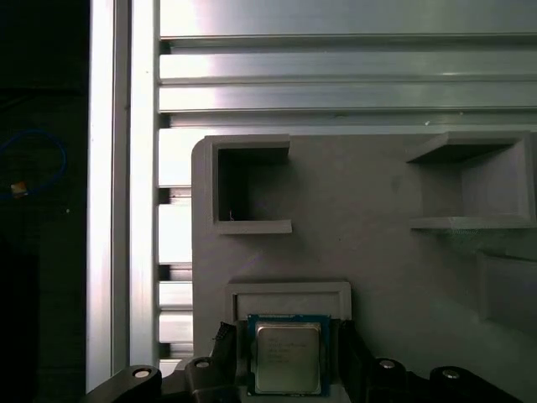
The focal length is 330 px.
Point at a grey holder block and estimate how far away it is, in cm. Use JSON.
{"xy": [476, 175], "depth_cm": 15.2}
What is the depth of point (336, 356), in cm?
14.9
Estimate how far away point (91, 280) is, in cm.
17.1
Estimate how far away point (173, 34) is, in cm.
17.7
